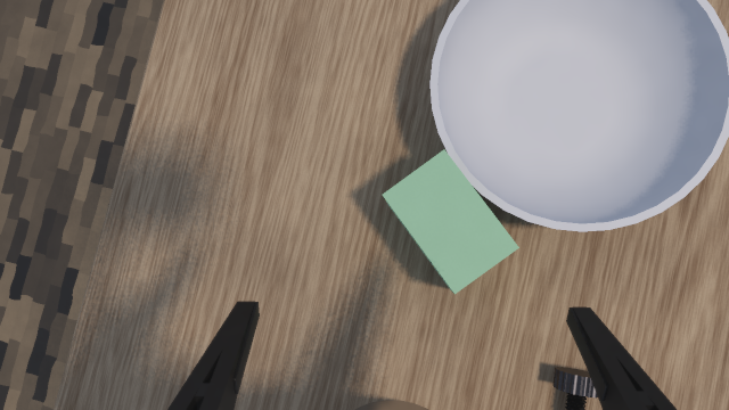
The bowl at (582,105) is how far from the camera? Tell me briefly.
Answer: Maybe 25.1 cm.
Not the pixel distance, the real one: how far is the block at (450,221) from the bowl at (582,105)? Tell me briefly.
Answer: They're about 8.8 cm apart.
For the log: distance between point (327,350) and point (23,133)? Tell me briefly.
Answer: Somewhere around 118.4 cm.
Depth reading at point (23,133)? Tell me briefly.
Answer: Looks like 119.1 cm.
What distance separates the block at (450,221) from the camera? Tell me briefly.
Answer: About 21.5 cm from the camera.
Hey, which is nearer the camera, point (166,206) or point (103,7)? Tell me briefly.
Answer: point (166,206)
